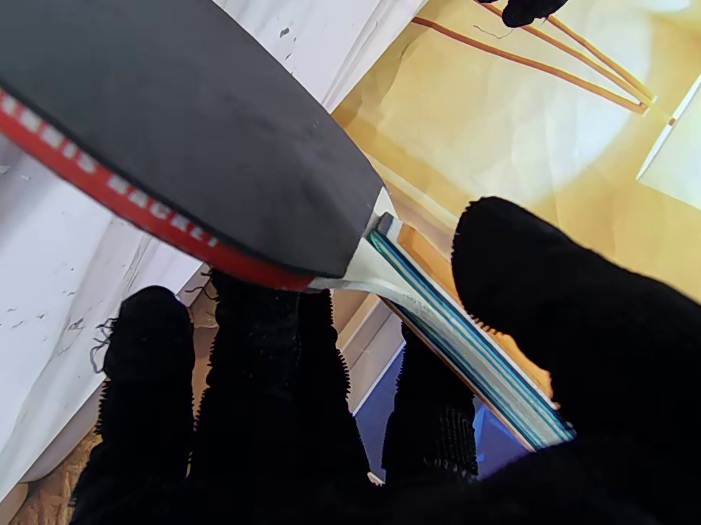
- Quick sanity check: the point at x=9, y=337 more than 540 millimeters out from the camera?
- no
- which one closer to camera, the point at x=672, y=38 or the point at x=93, y=384?
- the point at x=93, y=384
- Which has the lower depth value, the point at x=389, y=173 or the point at x=436, y=348?
- the point at x=436, y=348
